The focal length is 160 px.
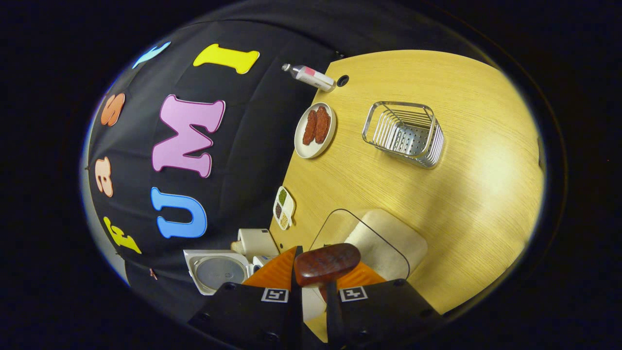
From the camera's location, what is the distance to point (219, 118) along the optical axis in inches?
20.74

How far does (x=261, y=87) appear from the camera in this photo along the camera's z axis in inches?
22.21

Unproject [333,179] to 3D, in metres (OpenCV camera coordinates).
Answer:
(0.056, 0.001, 0.420)

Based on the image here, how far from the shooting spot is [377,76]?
0.31 meters

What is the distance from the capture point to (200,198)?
583 mm

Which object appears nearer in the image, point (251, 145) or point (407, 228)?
point (407, 228)

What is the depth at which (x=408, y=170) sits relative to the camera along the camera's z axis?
24.4 centimetres

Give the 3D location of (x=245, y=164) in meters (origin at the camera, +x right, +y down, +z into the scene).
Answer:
(-0.303, -0.075, 0.654)

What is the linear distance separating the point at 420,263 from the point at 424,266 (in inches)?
0.40

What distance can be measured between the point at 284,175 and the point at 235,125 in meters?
0.36

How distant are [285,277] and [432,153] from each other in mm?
242

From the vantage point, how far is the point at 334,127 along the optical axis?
1.388 feet

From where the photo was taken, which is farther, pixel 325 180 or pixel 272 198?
pixel 272 198

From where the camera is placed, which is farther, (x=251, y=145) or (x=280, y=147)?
(x=280, y=147)

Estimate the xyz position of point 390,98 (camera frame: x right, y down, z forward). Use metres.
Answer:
(0.177, -0.209, 0.282)

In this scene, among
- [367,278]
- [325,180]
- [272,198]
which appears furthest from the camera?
[272,198]

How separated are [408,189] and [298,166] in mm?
428

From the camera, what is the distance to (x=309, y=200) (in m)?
0.50

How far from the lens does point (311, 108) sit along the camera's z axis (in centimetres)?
51.5

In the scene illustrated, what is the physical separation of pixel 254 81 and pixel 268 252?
2.780 ft

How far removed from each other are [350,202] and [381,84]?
34.7 centimetres

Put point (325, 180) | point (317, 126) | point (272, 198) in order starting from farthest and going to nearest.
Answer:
point (272, 198) → point (317, 126) → point (325, 180)

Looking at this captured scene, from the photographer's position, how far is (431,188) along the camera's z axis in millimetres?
203
